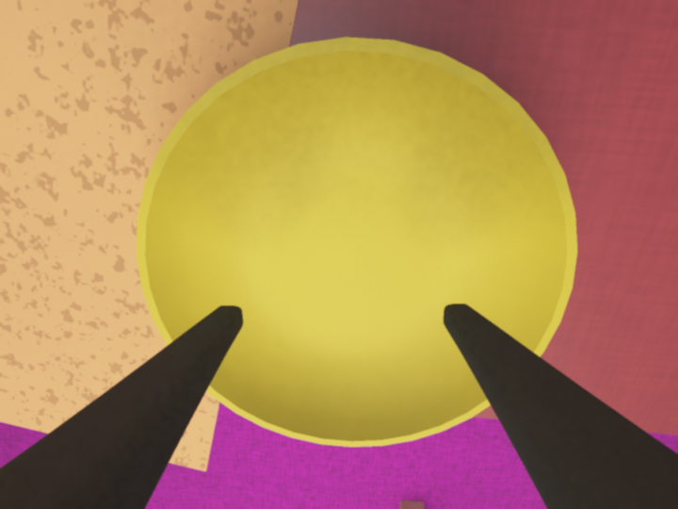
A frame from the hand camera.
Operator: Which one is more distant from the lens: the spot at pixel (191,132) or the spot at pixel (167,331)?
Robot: The spot at pixel (167,331).
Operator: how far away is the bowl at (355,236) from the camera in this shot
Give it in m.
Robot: 0.127 meters.
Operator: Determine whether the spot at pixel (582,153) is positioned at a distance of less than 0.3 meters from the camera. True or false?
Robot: True.
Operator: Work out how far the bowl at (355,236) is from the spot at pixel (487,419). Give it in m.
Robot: 1.057 meters.
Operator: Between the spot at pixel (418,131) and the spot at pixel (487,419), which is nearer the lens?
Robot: The spot at pixel (418,131).
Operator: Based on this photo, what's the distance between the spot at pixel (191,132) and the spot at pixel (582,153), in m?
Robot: 0.132 meters.
